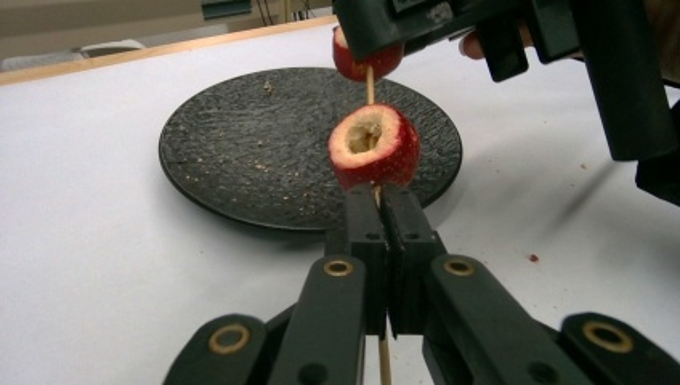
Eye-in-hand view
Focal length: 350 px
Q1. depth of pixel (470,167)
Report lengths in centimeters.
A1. 26.3 cm.

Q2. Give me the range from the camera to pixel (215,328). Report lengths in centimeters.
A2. 5.9 cm.

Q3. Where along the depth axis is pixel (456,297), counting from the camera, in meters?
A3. 0.062 m.

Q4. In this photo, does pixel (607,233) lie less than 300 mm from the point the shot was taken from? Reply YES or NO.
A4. YES.

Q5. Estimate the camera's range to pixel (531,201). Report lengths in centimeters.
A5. 23.8 cm.

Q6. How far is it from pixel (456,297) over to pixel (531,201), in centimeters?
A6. 20.8 cm.

